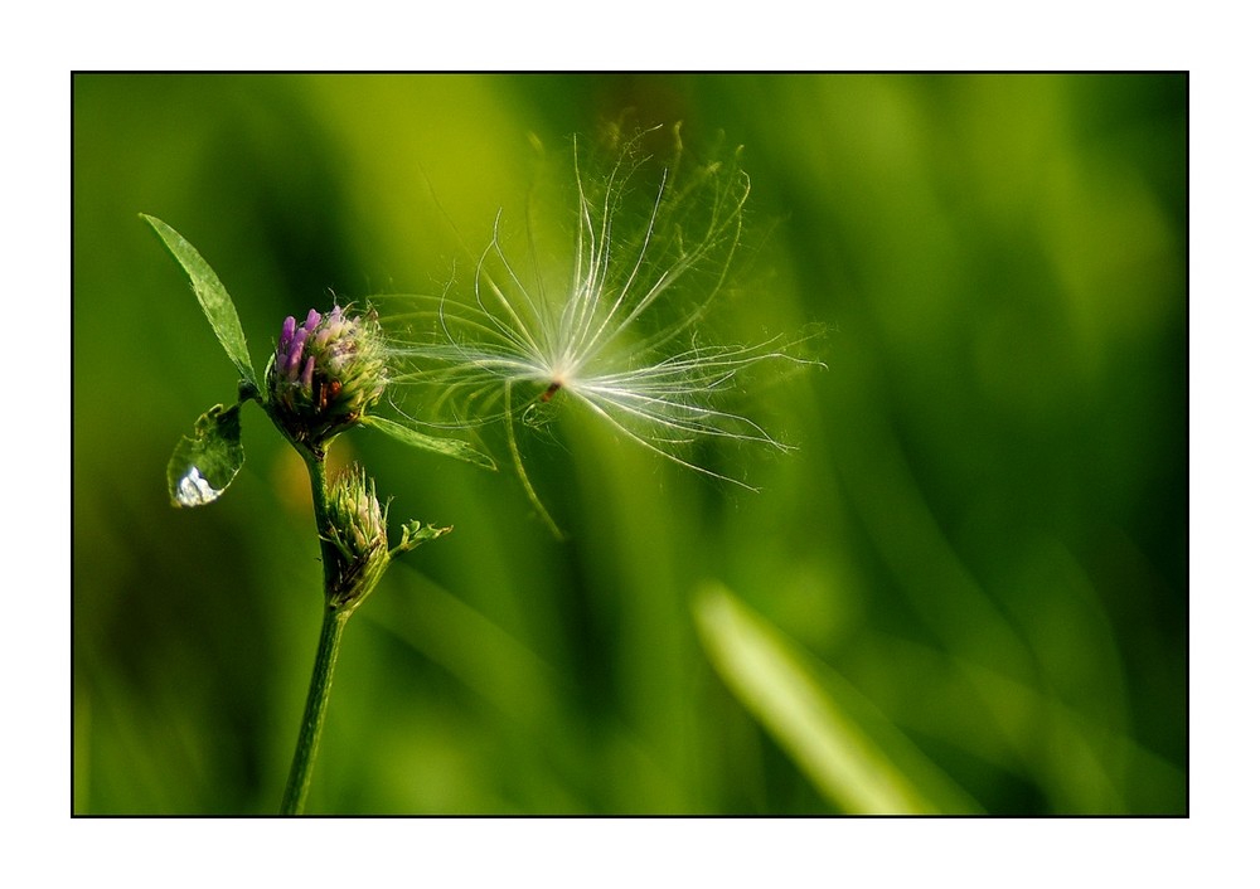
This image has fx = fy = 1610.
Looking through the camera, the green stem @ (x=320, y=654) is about 0.17 meters away.
